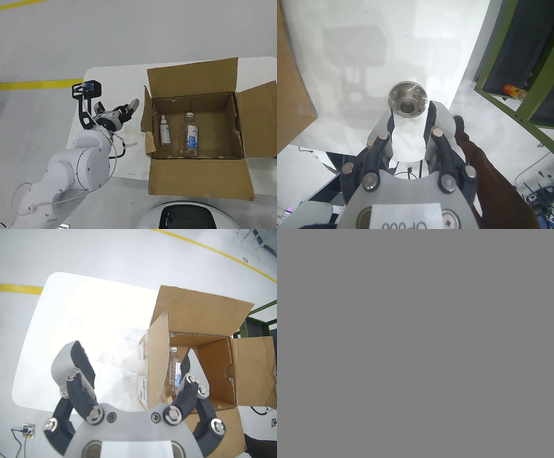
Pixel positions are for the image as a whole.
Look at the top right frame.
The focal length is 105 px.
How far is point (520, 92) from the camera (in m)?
0.58
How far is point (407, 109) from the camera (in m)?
0.14
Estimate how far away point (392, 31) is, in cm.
11.0
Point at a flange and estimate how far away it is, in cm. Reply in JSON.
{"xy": [407, 99], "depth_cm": 13.0}
